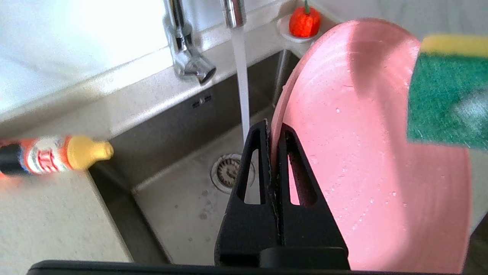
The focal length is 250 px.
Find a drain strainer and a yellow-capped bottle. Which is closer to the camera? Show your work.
Drain strainer: pixel (224, 172), depth ≈ 62.7 cm
Yellow-capped bottle: pixel (44, 155), depth ≈ 34.3 cm
Depths: 34.3 < 62.7
Answer: yellow-capped bottle
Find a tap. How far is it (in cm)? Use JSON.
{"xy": [193, 65], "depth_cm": 41.0}
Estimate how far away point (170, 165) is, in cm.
60.1
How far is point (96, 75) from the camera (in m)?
0.420
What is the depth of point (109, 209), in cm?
36.6
